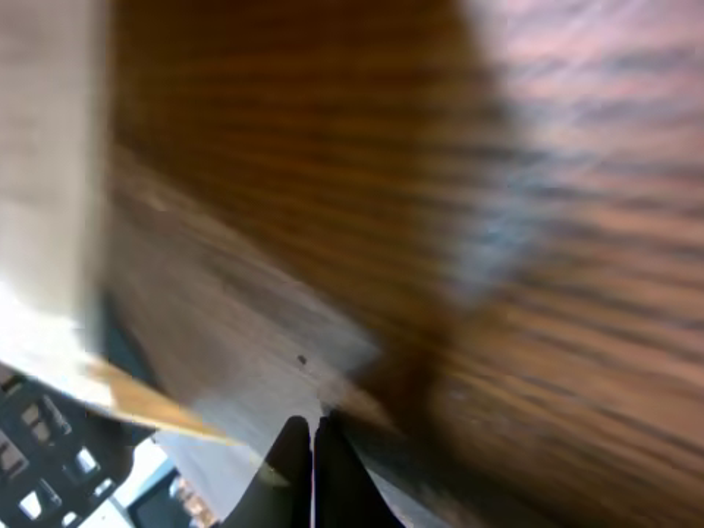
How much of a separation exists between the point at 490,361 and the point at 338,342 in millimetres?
25

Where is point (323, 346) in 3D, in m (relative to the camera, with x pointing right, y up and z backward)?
(-0.005, -0.013, -0.075)

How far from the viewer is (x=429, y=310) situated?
0.175 feet

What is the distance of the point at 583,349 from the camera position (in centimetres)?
4.2

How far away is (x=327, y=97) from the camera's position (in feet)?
0.154

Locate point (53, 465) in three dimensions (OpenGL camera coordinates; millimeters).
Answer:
(-149, -101, -225)

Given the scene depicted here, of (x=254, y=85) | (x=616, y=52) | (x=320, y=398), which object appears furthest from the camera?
(x=320, y=398)

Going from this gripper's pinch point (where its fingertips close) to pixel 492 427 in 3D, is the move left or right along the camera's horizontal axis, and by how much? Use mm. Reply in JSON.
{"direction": "right", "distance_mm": 24}

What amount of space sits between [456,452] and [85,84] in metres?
0.084

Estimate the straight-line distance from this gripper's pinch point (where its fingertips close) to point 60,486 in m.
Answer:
0.211

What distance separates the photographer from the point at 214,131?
0.207 ft

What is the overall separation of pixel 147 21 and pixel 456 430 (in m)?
0.066

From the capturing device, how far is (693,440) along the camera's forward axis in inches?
1.56

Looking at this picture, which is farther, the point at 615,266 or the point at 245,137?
the point at 245,137

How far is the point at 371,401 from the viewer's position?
73 millimetres

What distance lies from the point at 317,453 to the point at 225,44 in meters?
0.063

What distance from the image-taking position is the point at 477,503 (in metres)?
0.069

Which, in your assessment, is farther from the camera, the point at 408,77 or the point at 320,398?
the point at 320,398

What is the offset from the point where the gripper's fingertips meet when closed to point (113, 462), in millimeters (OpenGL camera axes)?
(-123, -74, -155)

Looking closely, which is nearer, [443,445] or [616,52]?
[616,52]

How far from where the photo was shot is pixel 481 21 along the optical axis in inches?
1.32

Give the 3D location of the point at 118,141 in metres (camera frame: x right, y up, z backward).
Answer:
(-0.044, 0.023, -0.085)

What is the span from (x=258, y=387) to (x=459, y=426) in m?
0.060

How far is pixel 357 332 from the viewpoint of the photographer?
6.5 centimetres

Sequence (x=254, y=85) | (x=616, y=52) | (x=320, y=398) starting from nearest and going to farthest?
(x=616, y=52)
(x=254, y=85)
(x=320, y=398)

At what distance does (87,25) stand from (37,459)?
0.229 metres

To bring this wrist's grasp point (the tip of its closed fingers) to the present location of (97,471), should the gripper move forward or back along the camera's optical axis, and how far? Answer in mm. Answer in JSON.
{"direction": "forward", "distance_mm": 149}
